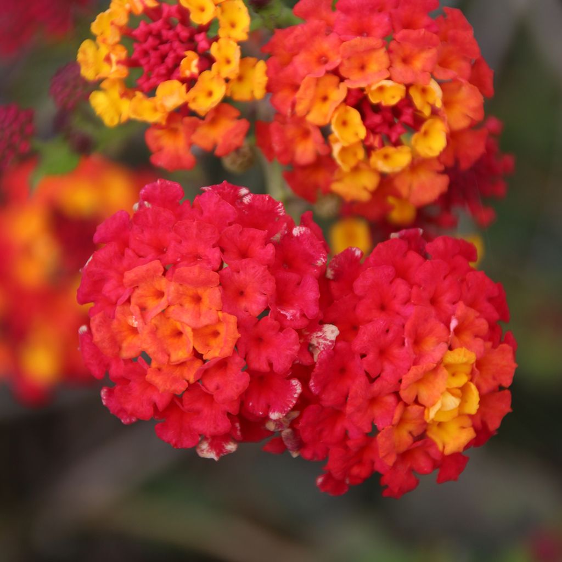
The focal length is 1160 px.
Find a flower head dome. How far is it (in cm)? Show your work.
Pixel: (202, 312)
Edge pixels: (186, 445), (222, 184)
Size in pixels = sqrt((222 - 186)^2 + (445 - 184)^2) = 263 px
Actual size: about 3.5 cm
Distance from the camera = focal length * actual size / size in pixels = 1160 * 3.5 / 263 = 15.4 cm
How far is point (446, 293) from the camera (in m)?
0.16
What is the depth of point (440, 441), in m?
0.16
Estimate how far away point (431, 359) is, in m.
0.15
